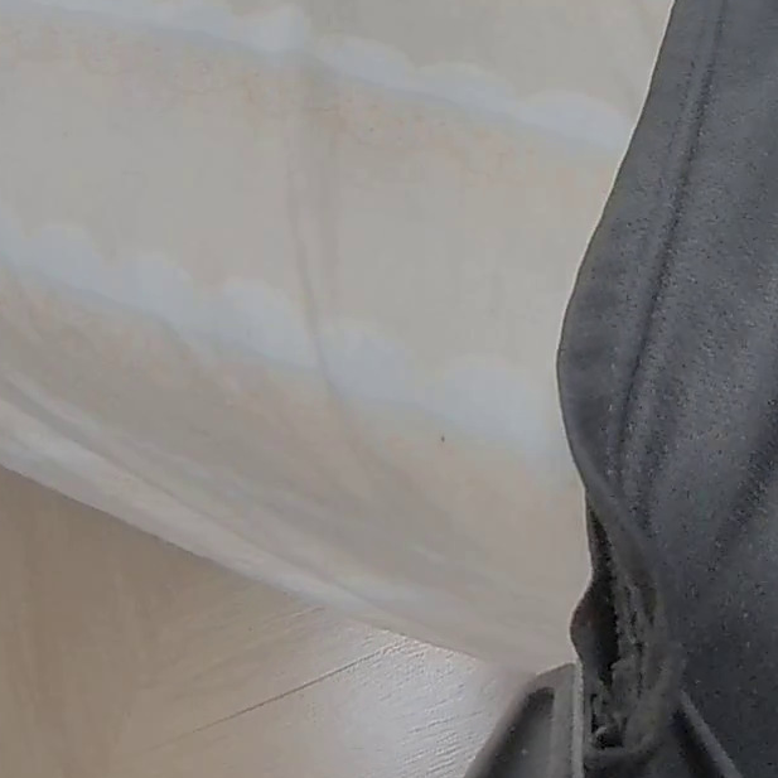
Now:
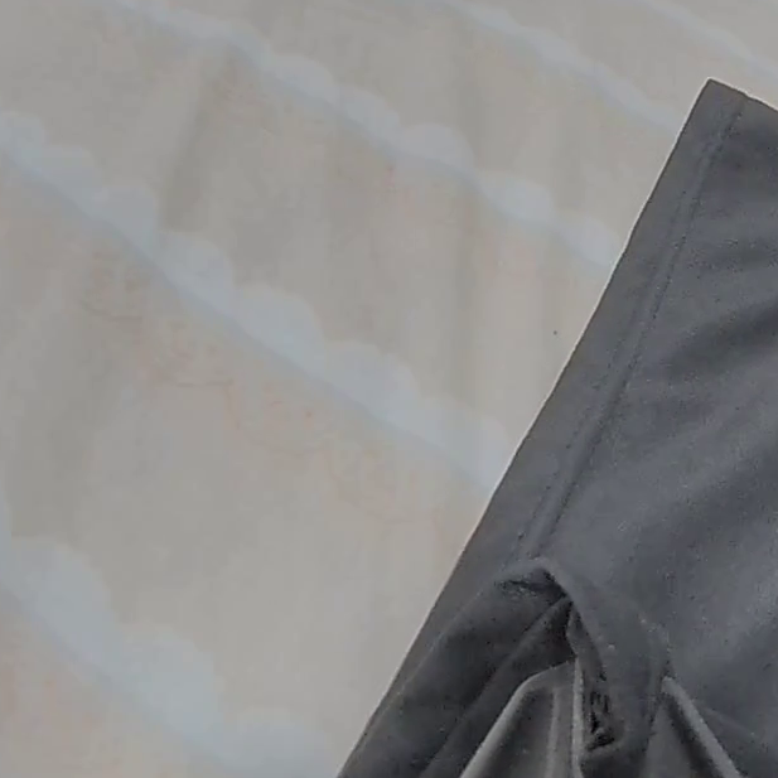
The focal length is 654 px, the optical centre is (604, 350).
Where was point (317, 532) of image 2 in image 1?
[551, 10]
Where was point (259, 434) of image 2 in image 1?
out of view
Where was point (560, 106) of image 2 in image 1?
out of view
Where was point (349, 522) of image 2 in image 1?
[571, 4]
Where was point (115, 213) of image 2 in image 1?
out of view
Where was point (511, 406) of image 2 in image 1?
out of view
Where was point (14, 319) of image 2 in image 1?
out of view
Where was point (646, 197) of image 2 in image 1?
out of view
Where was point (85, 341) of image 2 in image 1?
out of view
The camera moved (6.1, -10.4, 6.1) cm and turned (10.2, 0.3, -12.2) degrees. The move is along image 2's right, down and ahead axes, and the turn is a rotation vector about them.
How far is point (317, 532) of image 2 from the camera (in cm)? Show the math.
In image 1: (551, 10)
Lens distortion: too large to triangulate
Depth by eye ≈ 12.7 cm
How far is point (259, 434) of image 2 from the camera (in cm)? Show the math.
In image 1: out of view, so can't triangulate
Depth by eye ≈ 13.4 cm
